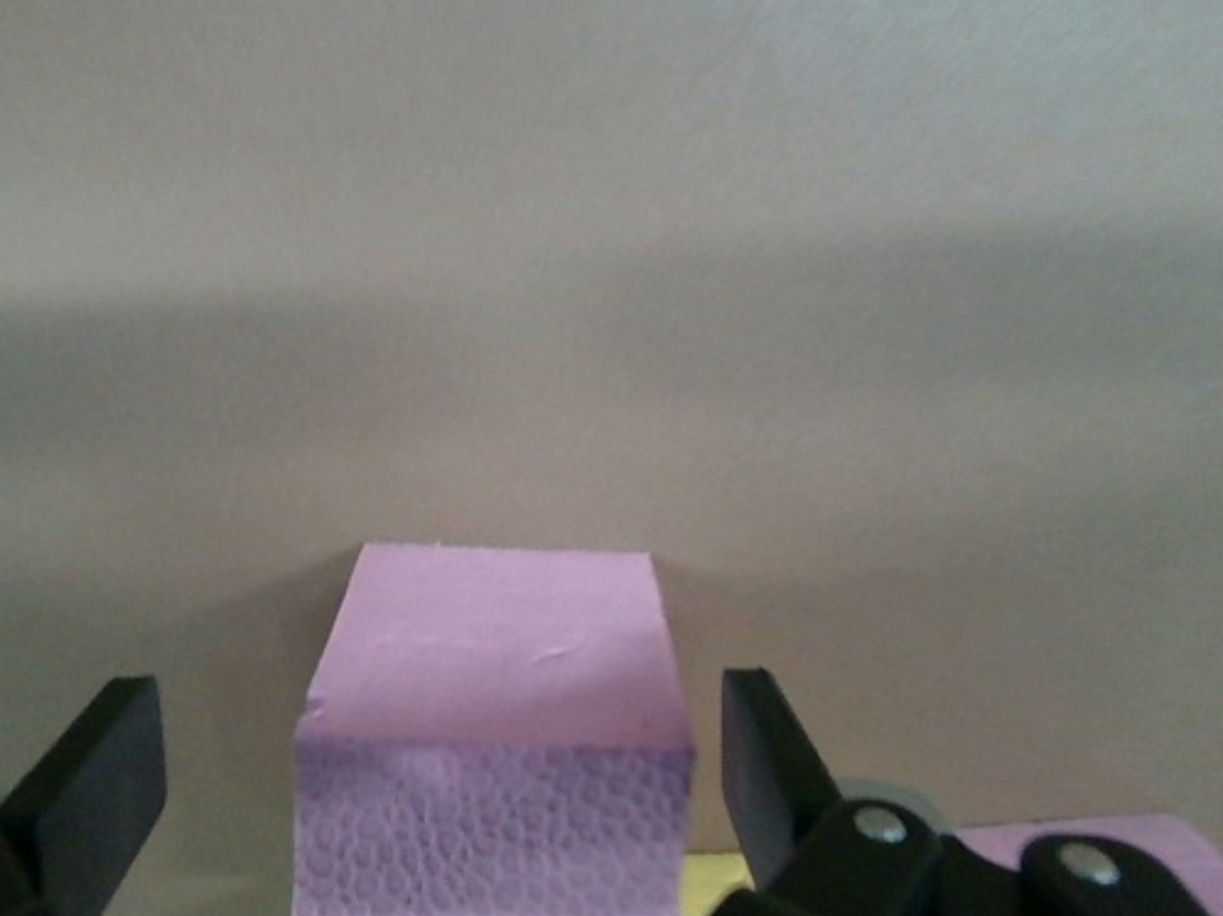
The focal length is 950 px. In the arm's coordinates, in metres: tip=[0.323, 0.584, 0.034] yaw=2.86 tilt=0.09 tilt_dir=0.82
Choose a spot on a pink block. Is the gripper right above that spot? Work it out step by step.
Pink block: at (492, 706)
Where the gripper would land: (446, 683)
Gap right in the picture: about 0.009 m
Gap up in the picture: about 0.007 m, after correcting for the viewing angle (in raw pixels, the point is below the landing spot)
Picture right, in the arm's axes = (cos(yaw), sin(yaw)) = (cos(2.86), sin(2.86)) = (-0.961, 0.278)
Picture up, in the arm's axes = (-sin(yaw), cos(yaw)) = (-0.278, -0.961)
Move = gap right * picture right + gap up * picture up = 0.009 * (-0.961, 0.278) + 0.007 * (-0.278, -0.961) = (-0.011, -0.004) m
New position = tip + move = (0.323, 0.584) + (-0.011, -0.004) = (0.312, 0.580) m
Distance to move = sqrt((-0.011)^2 + (-0.004)^2) = 0.012 m
Lined up (within 0.02 m)? 0.012 < 0.02, so yes
